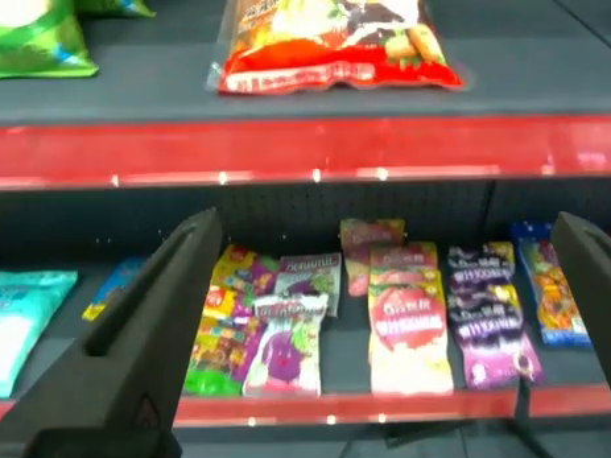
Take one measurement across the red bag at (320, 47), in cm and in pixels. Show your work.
Real size ~ 17.1 cm
Edge pixels: (218, 47), (442, 47)
Size in the image = 442 - 218 = 224 px
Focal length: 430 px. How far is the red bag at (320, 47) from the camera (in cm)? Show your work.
Depth = focal length * real size / size in the image = 430 * 17.1 / 224 = 32.8 cm
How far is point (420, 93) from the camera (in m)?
0.313
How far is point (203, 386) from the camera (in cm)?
58.7
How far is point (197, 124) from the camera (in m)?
0.294
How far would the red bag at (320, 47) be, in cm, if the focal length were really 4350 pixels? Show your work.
Depth = focal length * real size / size in the image = 4350 * 17.1 / 224 = 332.1 cm
